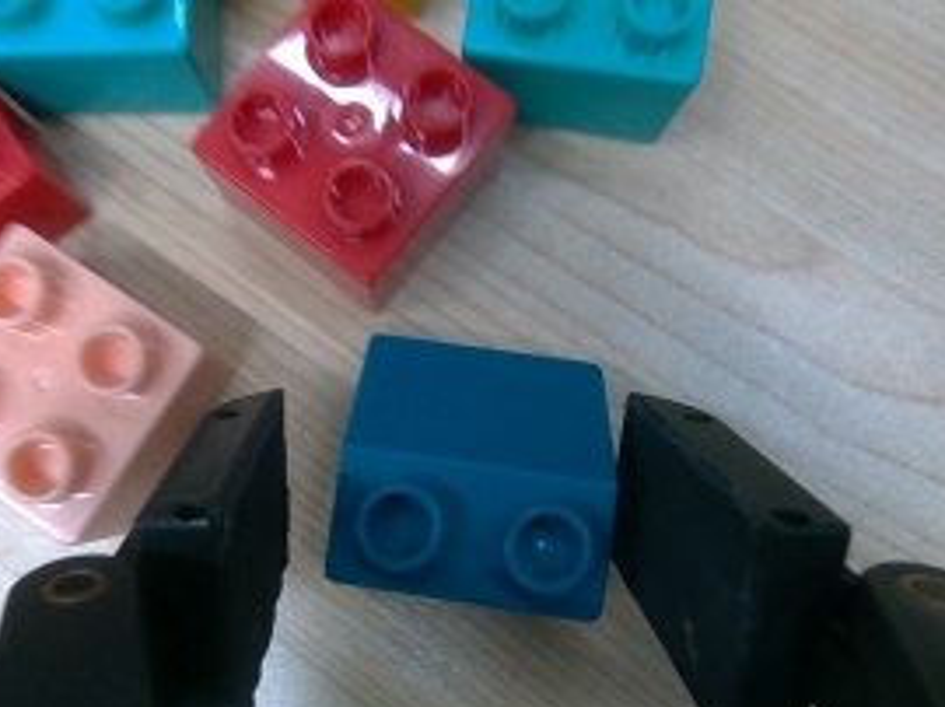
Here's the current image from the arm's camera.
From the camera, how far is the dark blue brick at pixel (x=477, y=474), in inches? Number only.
3.4
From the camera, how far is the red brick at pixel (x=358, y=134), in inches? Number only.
3.9
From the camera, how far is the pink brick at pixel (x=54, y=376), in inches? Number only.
3.9
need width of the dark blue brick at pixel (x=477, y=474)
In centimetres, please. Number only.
3.1
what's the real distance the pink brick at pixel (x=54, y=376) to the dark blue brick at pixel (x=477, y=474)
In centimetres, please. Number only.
5.7
